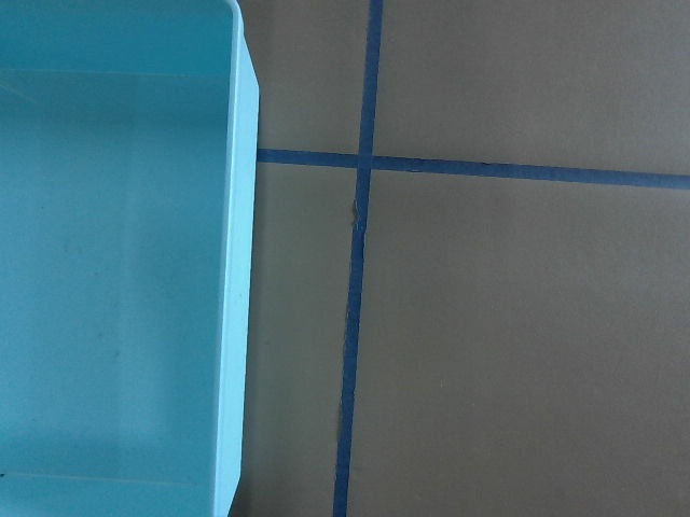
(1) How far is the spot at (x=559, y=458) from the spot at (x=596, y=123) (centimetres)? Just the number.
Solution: 25.1
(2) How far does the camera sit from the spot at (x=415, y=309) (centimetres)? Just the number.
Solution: 37.2
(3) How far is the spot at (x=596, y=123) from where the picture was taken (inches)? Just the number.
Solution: 14.6
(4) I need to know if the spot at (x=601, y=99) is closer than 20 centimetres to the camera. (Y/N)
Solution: N
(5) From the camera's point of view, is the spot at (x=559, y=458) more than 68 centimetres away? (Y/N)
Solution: N
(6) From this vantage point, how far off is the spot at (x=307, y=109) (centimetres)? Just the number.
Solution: 37.4
